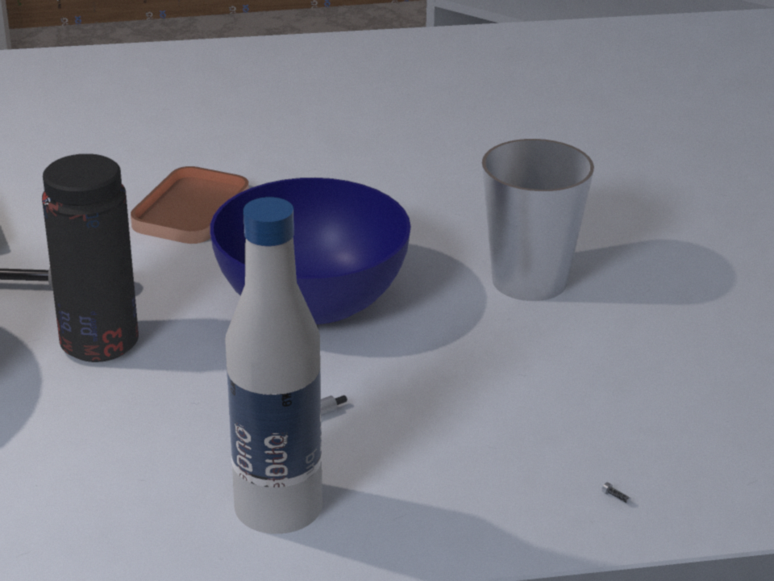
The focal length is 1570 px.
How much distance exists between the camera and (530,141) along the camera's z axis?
1293 mm

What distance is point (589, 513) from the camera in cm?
106.8

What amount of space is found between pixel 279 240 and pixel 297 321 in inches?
2.32

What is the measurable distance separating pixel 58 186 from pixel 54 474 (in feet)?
0.674

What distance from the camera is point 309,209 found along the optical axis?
4.344 feet

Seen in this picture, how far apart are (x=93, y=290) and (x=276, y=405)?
244 mm

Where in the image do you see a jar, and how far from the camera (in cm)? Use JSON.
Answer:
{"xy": [90, 257], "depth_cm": 115.3}

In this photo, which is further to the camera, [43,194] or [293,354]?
[43,194]

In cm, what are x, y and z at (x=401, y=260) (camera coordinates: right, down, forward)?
(1.1, -2.4, 123.1)

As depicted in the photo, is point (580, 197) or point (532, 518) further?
point (580, 197)

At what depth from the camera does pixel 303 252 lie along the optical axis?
1.323 meters

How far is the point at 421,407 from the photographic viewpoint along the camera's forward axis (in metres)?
1.166

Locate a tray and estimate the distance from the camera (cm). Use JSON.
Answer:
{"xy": [185, 204], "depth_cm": 141.3}

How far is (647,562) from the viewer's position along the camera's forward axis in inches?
40.44

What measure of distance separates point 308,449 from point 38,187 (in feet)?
1.765

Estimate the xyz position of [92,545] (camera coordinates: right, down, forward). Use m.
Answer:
(-0.194, 0.168, 1.035)

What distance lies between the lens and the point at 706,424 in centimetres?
115.3

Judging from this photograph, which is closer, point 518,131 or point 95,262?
point 95,262

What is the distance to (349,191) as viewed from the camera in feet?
4.308
